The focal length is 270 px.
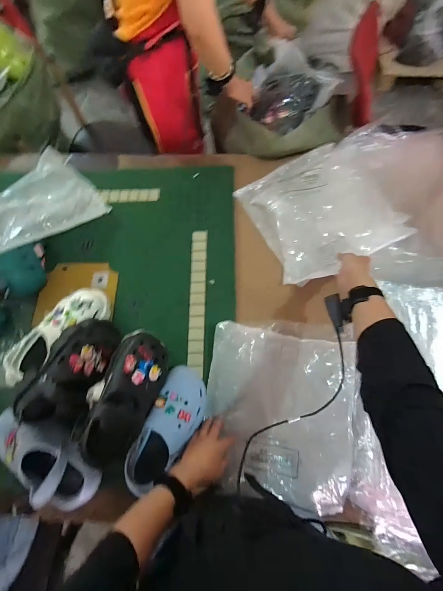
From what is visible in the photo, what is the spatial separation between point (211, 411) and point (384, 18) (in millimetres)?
2198

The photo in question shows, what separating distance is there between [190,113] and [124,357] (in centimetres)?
76.9

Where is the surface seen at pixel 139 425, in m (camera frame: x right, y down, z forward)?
(-0.152, 0.242, 0.510)

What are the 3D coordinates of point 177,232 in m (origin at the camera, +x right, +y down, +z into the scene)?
(-0.125, -0.181, 0.786)

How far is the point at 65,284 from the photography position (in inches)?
30.09

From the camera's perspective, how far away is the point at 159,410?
0.540 m

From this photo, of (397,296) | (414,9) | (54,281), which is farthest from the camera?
(414,9)

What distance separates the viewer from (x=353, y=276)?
0.545 meters

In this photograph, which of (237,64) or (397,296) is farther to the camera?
(237,64)

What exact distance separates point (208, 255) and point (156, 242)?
6.32 inches

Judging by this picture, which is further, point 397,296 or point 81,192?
point 81,192

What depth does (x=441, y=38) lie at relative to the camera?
151.7 cm

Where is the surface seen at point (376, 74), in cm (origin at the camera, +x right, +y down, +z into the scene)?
(91.3, -130.1, 161.6)

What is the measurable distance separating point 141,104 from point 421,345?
96.4 centimetres

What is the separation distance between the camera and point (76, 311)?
0.640 meters

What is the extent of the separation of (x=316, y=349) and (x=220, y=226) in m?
0.401

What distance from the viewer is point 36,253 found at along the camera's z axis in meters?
0.701

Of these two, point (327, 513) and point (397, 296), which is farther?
point (397, 296)

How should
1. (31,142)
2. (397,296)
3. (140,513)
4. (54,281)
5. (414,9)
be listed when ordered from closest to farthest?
1. (140,513)
2. (397,296)
3. (54,281)
4. (31,142)
5. (414,9)

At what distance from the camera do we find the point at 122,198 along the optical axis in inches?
32.00

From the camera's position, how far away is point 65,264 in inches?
29.91

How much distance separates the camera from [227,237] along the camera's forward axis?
74.8cm

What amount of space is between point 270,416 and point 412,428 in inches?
14.11
